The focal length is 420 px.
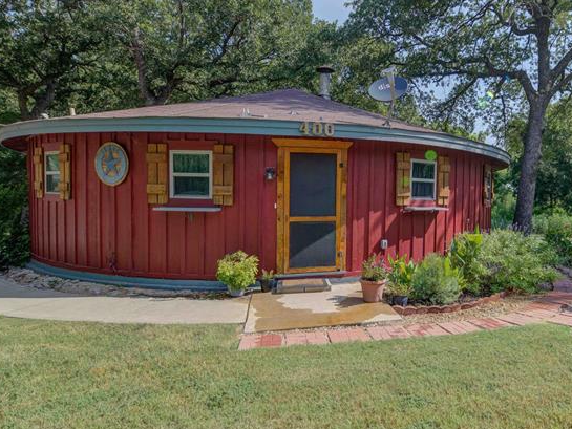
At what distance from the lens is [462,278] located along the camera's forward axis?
5.34 metres

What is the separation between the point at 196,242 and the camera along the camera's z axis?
21.1ft

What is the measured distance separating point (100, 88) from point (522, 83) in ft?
50.6

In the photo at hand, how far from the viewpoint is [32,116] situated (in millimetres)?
17558

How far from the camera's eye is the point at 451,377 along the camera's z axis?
3.05m

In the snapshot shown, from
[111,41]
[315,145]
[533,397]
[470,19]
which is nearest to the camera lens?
[533,397]

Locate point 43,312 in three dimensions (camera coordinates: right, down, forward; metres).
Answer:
(-2.69, 1.12, 5.57)

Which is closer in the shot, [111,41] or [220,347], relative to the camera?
[220,347]

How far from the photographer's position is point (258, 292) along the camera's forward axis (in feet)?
20.1

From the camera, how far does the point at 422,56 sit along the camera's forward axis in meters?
12.6

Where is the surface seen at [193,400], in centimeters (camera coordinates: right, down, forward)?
(-58, 127, 308)

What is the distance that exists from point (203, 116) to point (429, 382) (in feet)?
15.2

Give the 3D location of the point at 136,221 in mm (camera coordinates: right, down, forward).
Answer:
(-2054, 93, 6679)

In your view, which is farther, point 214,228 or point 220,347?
point 214,228

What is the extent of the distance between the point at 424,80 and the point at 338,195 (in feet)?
29.8

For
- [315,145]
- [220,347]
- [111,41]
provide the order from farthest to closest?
[111,41] → [315,145] → [220,347]

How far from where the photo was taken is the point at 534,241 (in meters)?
6.23

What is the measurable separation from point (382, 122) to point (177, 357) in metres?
4.58

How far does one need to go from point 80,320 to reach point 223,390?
2.64m

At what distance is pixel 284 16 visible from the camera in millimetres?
15606

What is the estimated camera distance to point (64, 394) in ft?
10.9

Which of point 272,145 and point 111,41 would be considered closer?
point 272,145

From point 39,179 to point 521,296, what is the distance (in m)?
8.09
